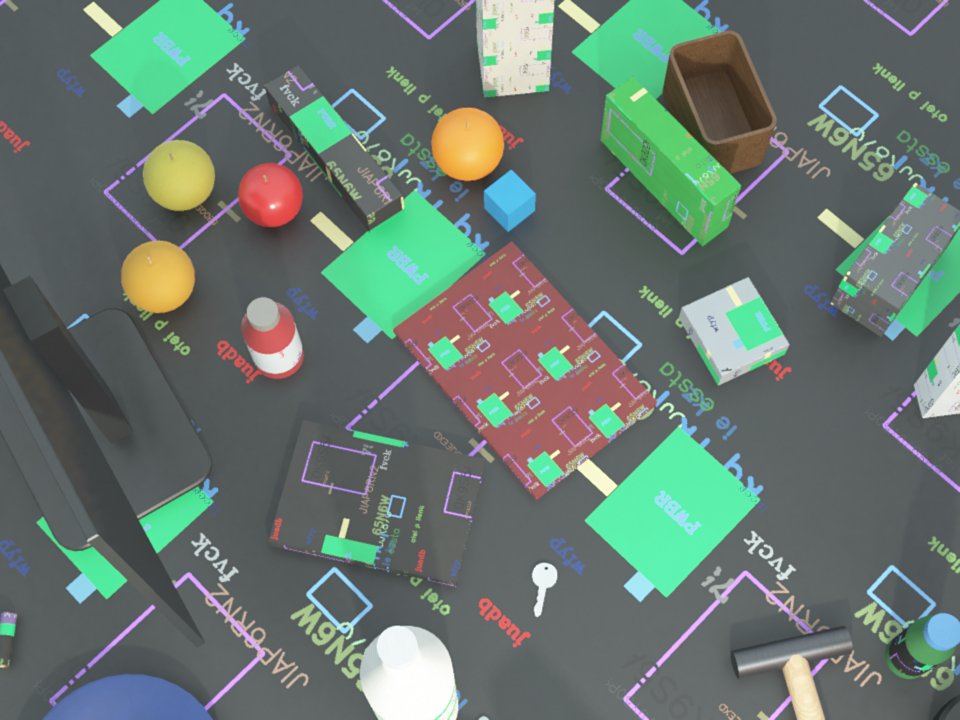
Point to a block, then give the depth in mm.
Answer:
(509, 200), 1524 mm

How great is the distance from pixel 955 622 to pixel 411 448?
20.99 inches

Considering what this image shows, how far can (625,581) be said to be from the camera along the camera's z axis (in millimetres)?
1413

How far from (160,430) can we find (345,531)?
21.8 centimetres

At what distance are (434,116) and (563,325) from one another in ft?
0.948

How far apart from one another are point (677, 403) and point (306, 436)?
14.78 inches

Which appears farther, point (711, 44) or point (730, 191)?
point (711, 44)

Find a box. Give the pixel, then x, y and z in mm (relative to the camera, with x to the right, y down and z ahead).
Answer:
[897,259], at (416, -100, 1456)

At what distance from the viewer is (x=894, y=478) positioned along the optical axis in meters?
1.448

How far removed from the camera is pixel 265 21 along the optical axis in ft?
5.430

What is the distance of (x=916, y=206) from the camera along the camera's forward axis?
1478mm

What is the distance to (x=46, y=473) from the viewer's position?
1450 mm

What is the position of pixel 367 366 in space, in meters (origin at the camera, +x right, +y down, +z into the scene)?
(-0.116, 0.007, 1.499)

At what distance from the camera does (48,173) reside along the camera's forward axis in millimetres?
1586

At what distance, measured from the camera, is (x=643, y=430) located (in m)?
1.470

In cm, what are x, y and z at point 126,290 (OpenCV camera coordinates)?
(-35.9, -7.1, 148.3)

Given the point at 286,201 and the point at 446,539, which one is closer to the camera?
the point at 446,539

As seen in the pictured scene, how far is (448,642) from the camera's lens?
4.571 ft
